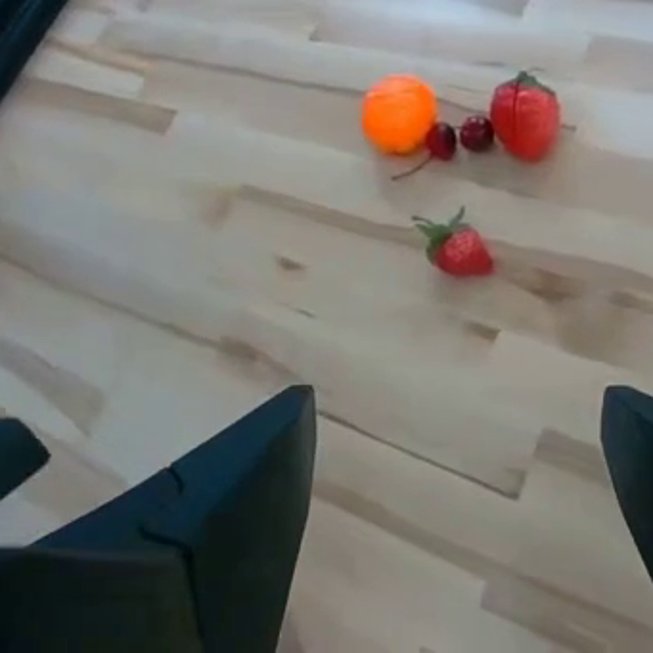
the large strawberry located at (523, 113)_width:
1.9 inches
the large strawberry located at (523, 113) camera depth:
14.9 inches
